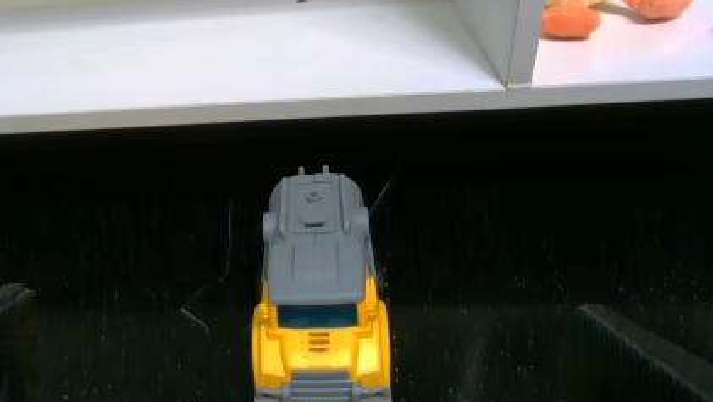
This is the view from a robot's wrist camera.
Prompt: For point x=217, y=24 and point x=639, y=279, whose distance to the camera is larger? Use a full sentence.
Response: Of the two, point x=217, y=24 and point x=639, y=279, the farther is point x=217, y=24.

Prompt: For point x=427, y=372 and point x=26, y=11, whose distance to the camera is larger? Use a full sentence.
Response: Of the two, point x=427, y=372 and point x=26, y=11, the farther is point x=26, y=11.

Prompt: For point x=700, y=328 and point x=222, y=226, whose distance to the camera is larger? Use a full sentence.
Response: Of the two, point x=700, y=328 and point x=222, y=226, the farther is point x=222, y=226.

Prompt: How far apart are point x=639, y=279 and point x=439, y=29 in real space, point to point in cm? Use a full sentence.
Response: distance from point x=639, y=279 to point x=439, y=29 is roughly 18.1 cm

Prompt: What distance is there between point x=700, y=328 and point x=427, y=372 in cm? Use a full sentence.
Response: Going straight from point x=700, y=328 to point x=427, y=372 covers 13.2 cm.

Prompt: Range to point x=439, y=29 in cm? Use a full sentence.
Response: Measured from the camera, point x=439, y=29 is 35.5 cm away.

